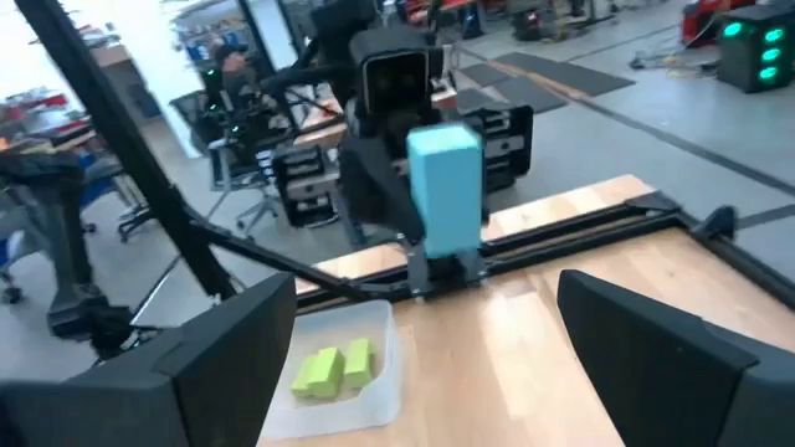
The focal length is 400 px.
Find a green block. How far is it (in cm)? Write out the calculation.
Location: (360, 348)
Endpoints: (357, 386), (361, 338)
Apparent span = sqrt((361 - 357)**2 + (386 - 338)**2) = 48 px
True span ~ 6.4 cm
Distance from the camera = focal length * true span / apparent span = 400 * 6.4 / 48 = 53.3 cm
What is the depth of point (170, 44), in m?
4.617
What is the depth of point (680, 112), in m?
2.822
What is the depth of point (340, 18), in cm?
31.1
